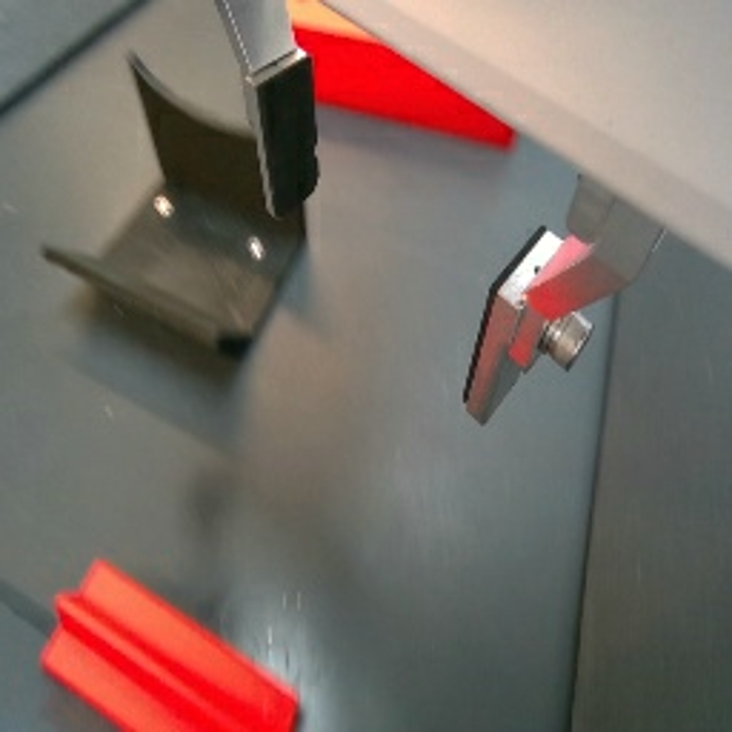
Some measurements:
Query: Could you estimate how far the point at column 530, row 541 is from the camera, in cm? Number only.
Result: 22.7
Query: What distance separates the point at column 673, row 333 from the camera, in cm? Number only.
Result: 24.8
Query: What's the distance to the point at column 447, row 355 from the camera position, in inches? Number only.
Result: 10.9
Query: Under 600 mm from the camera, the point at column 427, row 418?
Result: Yes
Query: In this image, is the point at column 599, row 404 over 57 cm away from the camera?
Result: No
